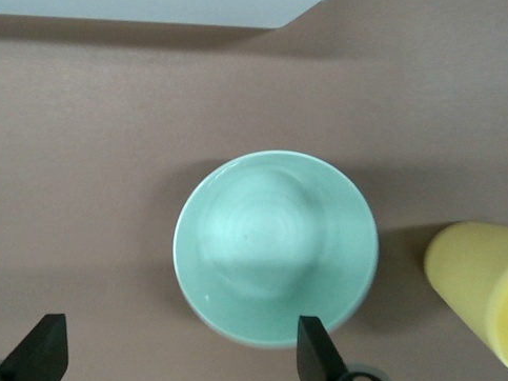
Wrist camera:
Q: Along the approach axis, how far is the cup at (483, 266) ahead of the jaws in inches? Answer in a sentence.
A: Depth-wise, along the approach, the cup at (483, 266) lies in front of the fingers by 2.5 inches.
Q: aligned with the bowl at (275, 236) within 0.96 inches?
A: No
Q: Tell me the sideways offset of the cup at (483, 266) relative to the end effector. (Unit: inches) Answer in a sentence.
A: Lining my fingers up with the cup at (483, 266) takes a sideways move of 6.5 inches right.
